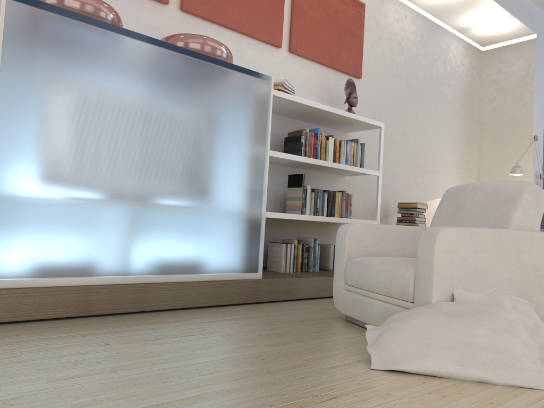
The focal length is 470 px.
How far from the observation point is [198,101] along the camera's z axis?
9.45 ft

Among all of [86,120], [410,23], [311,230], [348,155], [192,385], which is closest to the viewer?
[192,385]

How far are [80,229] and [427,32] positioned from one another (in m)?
4.96

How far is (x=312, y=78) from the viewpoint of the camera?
4.48 meters

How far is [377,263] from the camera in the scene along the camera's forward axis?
2.46 meters

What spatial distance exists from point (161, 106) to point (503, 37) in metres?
5.49

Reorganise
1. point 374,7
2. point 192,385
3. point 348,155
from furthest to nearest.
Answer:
point 374,7 > point 348,155 > point 192,385

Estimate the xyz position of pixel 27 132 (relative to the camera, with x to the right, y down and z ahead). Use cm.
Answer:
(-117, -34, 226)

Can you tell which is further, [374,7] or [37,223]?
[374,7]

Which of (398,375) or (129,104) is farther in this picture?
(129,104)

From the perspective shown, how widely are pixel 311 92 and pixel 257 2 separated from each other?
0.95m

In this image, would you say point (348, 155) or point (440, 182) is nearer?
point (348, 155)

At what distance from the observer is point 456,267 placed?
209cm

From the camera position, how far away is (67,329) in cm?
217

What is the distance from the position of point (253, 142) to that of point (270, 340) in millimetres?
1433

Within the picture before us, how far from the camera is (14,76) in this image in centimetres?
223

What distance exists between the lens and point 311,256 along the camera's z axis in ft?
12.8

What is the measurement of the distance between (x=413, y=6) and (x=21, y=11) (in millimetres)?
4608

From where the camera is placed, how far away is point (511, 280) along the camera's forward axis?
2.20m

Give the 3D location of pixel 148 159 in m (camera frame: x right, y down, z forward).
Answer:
(-0.70, -0.25, 2.67)

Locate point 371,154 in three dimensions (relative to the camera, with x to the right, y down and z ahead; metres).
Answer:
(1.06, -0.53, 5.06)

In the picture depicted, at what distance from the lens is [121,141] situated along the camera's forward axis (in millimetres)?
2566

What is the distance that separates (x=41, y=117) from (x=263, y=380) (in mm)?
1654
